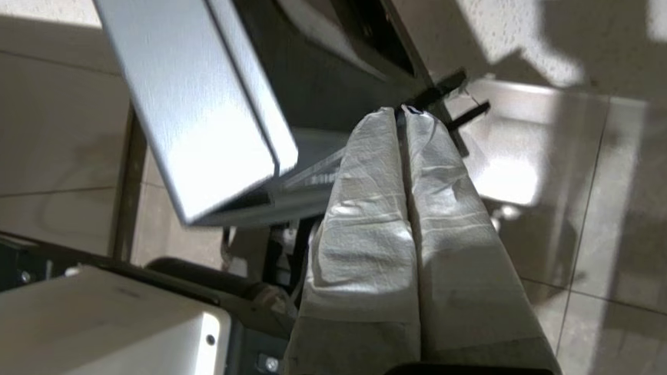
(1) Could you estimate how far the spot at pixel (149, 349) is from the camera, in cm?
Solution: Looks like 41.7 centimetres.
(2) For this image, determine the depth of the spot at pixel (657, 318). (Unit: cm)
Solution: Roughly 33.5 centimetres from the viewpoint.
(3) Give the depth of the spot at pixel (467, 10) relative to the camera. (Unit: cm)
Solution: Depth: 35.3 centimetres.
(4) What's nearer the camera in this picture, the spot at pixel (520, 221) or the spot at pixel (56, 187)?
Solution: That would be the spot at pixel (520, 221).
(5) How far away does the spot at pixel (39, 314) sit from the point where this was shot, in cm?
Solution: Somewhere near 42.1 centimetres.
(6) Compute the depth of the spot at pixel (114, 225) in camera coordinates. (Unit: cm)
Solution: Roughly 150.8 centimetres.
